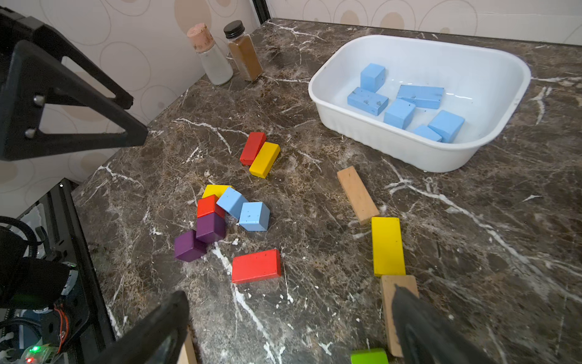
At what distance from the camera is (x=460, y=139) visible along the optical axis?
0.922 ft

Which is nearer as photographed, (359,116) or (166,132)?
(359,116)

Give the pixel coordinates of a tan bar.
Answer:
[389, 305]

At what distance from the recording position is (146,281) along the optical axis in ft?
1.015

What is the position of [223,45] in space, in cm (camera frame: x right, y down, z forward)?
(-21.8, -41.0, 66.7)

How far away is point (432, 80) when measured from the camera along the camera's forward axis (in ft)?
1.073

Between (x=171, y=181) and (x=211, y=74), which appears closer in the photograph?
(x=171, y=181)

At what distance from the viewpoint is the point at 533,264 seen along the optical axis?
20.2 cm

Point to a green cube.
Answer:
(369,359)

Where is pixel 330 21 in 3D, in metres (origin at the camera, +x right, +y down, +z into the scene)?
(0.110, -0.417, 0.579)

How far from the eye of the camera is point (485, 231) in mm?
225

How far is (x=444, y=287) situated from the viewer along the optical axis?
0.211 metres

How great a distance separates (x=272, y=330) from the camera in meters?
0.234

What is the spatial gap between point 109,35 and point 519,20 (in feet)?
2.687

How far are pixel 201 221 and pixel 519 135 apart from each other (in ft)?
1.422

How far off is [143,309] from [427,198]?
0.404 m

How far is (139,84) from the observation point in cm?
55.0

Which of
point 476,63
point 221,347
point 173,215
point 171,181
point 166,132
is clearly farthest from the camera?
point 166,132

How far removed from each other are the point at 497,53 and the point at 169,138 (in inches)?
22.99
